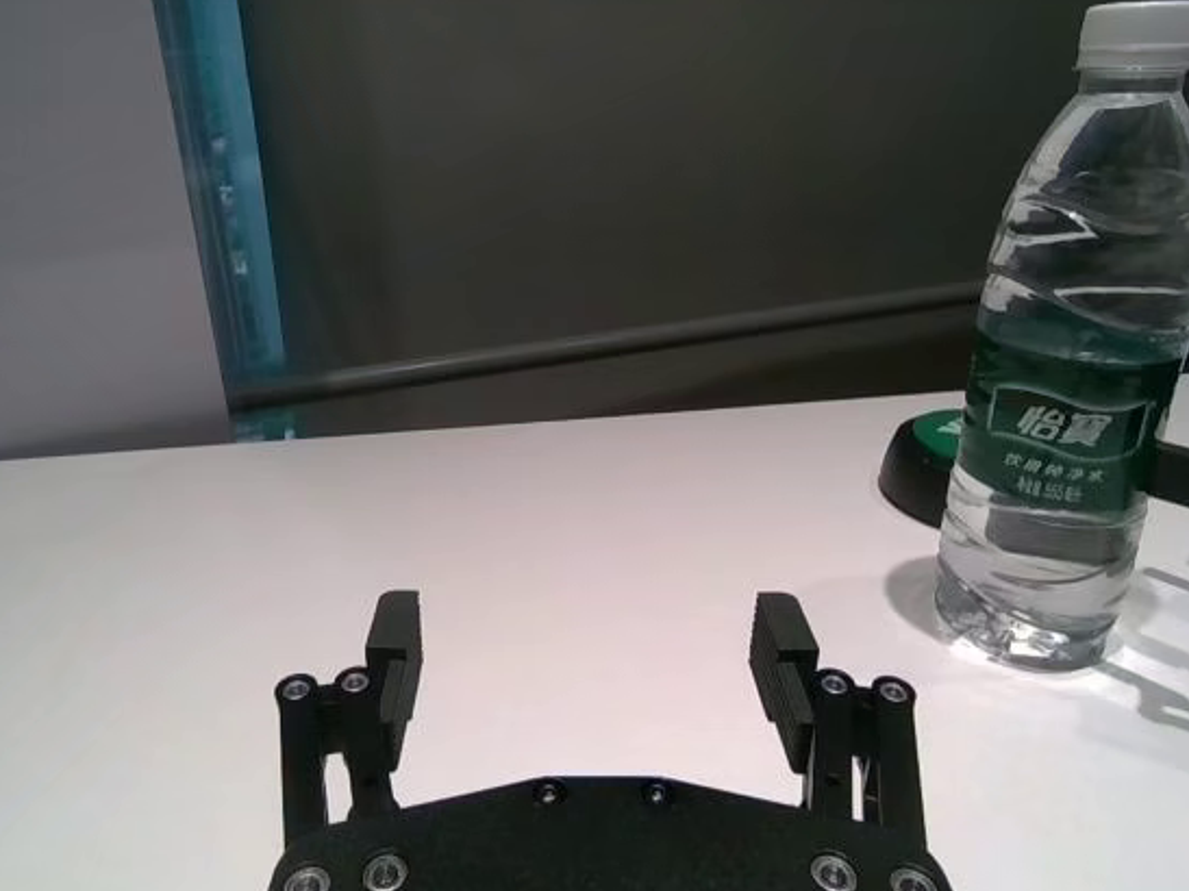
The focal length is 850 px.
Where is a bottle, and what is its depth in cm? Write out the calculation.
Pixel: (1072, 368)
Opposite edges: (999, 662), (1164, 2)
Span in pixels = sqrt((1164 - 999)^2 + (662 - 2)^2) = 680 px
Actual span ≈ 23.0 cm
Depth = focal length * actual span / span in pixels = 850 * 23.0 / 680 = 28.8 cm
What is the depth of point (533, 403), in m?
1.057
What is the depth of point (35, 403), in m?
0.524
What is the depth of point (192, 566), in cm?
40.2
